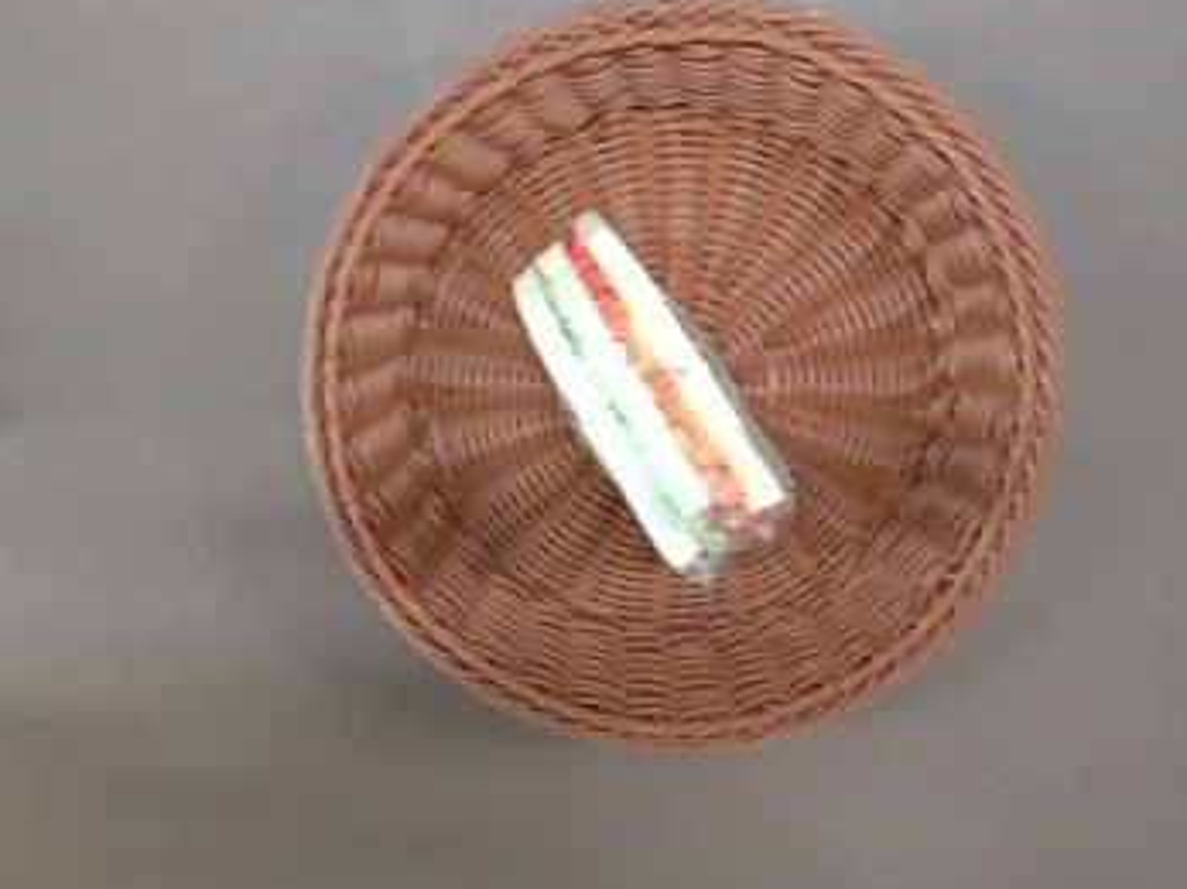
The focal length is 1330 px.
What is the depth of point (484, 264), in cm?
54.3
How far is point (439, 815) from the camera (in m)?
0.616
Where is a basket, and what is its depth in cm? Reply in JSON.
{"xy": [791, 179], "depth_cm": 53.4}
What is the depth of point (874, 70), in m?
0.480
